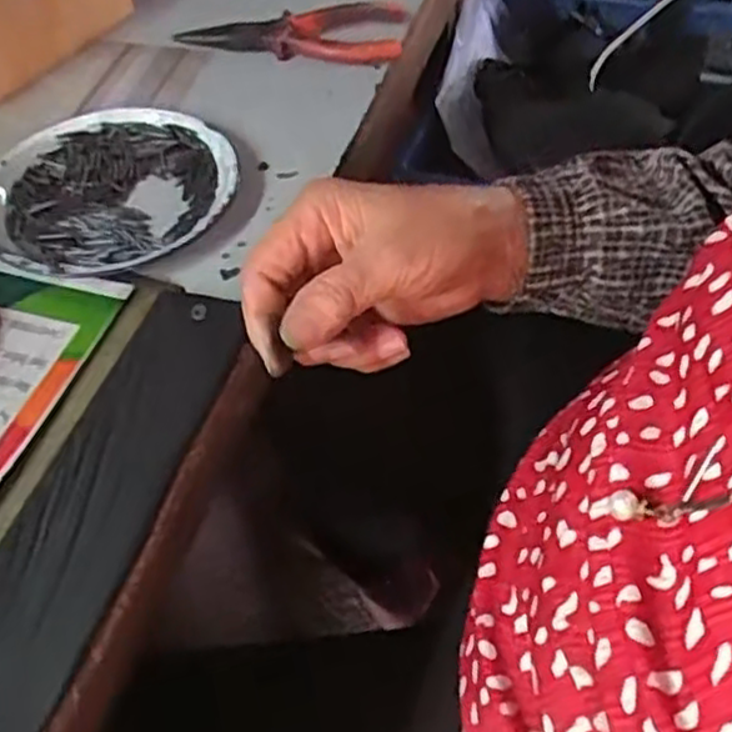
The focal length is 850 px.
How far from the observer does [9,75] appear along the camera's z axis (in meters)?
0.632

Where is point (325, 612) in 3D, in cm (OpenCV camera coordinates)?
(-4.8, 29.2, 102.6)

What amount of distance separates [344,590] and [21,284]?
27.58 inches

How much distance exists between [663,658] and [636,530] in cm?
4.3

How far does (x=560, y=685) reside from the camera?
0.307m

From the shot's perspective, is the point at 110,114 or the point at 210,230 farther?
the point at 110,114

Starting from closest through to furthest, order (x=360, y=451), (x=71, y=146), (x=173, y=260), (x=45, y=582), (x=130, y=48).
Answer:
(x=45, y=582), (x=173, y=260), (x=71, y=146), (x=130, y=48), (x=360, y=451)

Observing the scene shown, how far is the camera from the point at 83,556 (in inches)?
13.06

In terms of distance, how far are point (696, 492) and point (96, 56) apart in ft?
1.559

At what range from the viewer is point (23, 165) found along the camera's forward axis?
47.4 centimetres

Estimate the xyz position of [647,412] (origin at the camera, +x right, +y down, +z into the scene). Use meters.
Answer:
(0.102, 0.017, 0.311)

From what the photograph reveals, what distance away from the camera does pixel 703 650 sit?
0.774 feet

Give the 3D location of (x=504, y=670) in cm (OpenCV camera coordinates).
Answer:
(5.8, 12.9, 36.7)

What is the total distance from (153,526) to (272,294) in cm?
10.3

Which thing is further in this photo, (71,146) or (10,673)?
(71,146)

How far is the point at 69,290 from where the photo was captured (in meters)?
0.415

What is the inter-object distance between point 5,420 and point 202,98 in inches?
9.97

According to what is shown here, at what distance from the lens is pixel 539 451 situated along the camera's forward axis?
41.5 cm

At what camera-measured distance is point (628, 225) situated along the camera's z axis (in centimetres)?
37.8

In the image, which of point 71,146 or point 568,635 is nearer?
point 568,635

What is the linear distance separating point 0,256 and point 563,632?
31.7cm

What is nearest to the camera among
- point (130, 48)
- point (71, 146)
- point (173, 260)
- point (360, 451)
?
point (173, 260)

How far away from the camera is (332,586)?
40.54 inches
